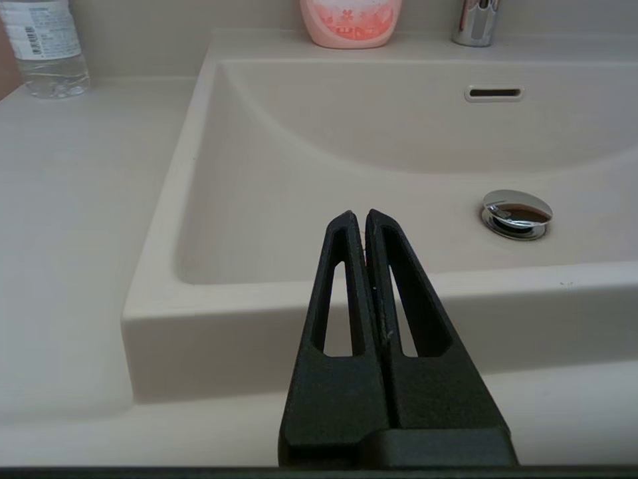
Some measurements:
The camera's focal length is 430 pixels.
<question>Check: the spot at 143,97 nearer than 250 millimeters to camera?
[A] Yes [B] No</question>
<answer>[B] No</answer>
<question>depth check: the spot at 88,406 vs the basin at 363,165, which is farther
[A] the spot at 88,406 [B] the basin at 363,165</question>
<answer>[B] the basin at 363,165</answer>
<question>Okay, how far behind the spot at 3,444 does the spot at 308,104 sit?
[A] 1240 millimeters [B] 571 millimeters [C] 263 millimeters</question>
<answer>[C] 263 millimeters</answer>
<question>Using depth, how far is the chrome drain plug at 516,213 from the spot at 603,147?
[A] 381 millimeters [B] 175 millimeters [C] 1803 millimeters [D] 828 millimeters</question>
<answer>[B] 175 millimeters</answer>
<question>Let me know the depth of the spot at 603,147.
[A] 240 millimeters [B] 488 millimeters</question>
<answer>[B] 488 millimeters</answer>
<question>Is the chrome drain plug at 516,213 nearer than 300 millimeters to the camera or not?
[A] Yes [B] No</question>
<answer>[B] No</answer>
<question>How far is the spot at 490,121 from me, looking through this camera?
[A] 136 millimeters [B] 252 millimeters [C] 470 millimeters [D] 877 millimeters</question>
<answer>[C] 470 millimeters</answer>
